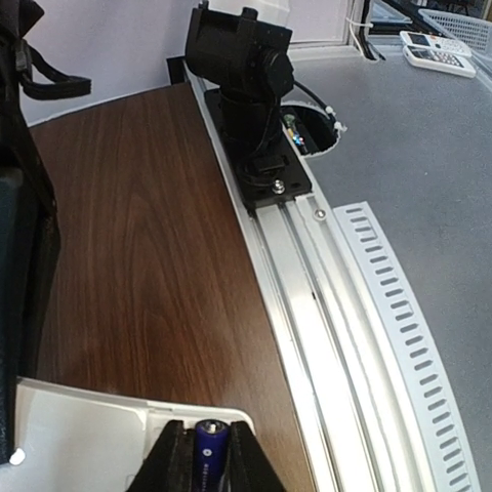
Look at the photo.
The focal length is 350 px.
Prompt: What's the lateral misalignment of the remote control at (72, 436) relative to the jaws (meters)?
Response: left 0.037 m

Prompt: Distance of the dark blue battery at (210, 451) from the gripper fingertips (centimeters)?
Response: 1.0 cm

